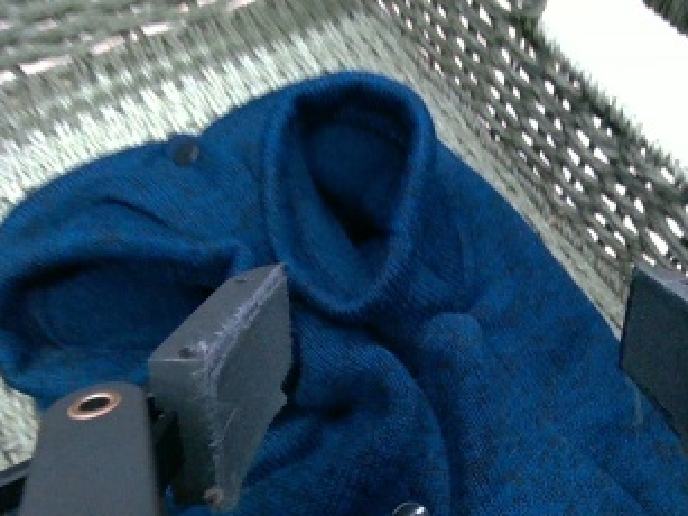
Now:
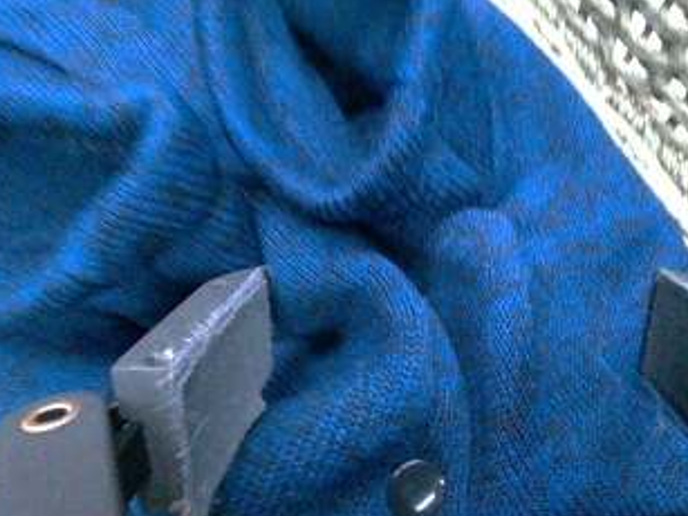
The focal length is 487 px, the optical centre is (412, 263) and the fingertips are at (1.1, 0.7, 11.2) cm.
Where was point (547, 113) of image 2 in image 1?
[504, 239]
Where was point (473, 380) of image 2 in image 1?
[451, 441]
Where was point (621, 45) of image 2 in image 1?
[558, 188]
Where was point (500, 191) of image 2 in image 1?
[471, 299]
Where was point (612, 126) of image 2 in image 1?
[557, 245]
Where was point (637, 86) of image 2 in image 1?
[572, 216]
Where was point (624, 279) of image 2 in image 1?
[567, 363]
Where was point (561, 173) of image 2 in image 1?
[516, 284]
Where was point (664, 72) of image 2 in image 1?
[589, 208]
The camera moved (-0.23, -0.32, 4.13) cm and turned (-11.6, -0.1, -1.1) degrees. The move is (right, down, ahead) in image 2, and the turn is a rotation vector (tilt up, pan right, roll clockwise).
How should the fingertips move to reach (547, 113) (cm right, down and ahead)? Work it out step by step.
Match in image 1: (504, 239)
Lens distortion: small
Corrected for the turn = (504, 239) rotated by (11.6, 0.1, 1.1) degrees = (509, 140)
Shift in x = 509 − 547 = -38 px
Pixels from centre = 509 − 412 = 97 px
Depth = (focal length × move right − pixels from centre × move ahead) ÷ shift = (487 × (-0.23) − 97 × 4.13) ÷ (-38) = (-112.01 − 400.61) ÷ (-38) = -512.62 ÷ (-38) = 13.5 cm
Right of the camera = (x − centre x) × depth ÷ focal length = (547 − 412) × 13.5 ÷ 487 = 3.7 cm
Down from the camera = (y − centre y) × depth ÷ focal length = (113 − 263) × 13.5 ÷ 487 = -4.2 cm
From the fingertips = (right, down, depth) − fingertips = (3.7, -4.2, 13.5) − (1.1, 0.7, 11.2) = (2.6, -4.9, 2.3) cm
Between the fingers? no
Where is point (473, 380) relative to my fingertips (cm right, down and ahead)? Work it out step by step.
Match in image 1: (451, 441)
Lens distortion: small
Corrected for the turn = (451, 441) rotated by (11.6, 0.1, 1.1) degrees = (448, 336)
Shift in y = 336 − 380 = -44 px
Pixels from centre = 336 − 263 = 73 px
Depth = (focal length × move down − pixels from centre × move ahead) ÷ shift = (487 × (-0.32) − 73 × 4.13) ÷ (-44) = (-155.84 − 301.49) ÷ (-44) = -457.33 ÷ (-44) = 10.4 cm
Right of the camera = (x − centre x) × depth ÷ focal length = (473 − 412) × 10.4 ÷ 487 = 1.3 cm
Down from the camera = (y − centre y) × depth ÷ focal length = (380 − 263) × 10.4 ÷ 487 = 2.5 cm
From the fingertips = (right, down, depth) − fingertips = (1.3, 2.5, 10.4) − (1.1, 0.7, 11.2) = (0.2, 1.8, -0.8) cm
Between the fingers? maybe
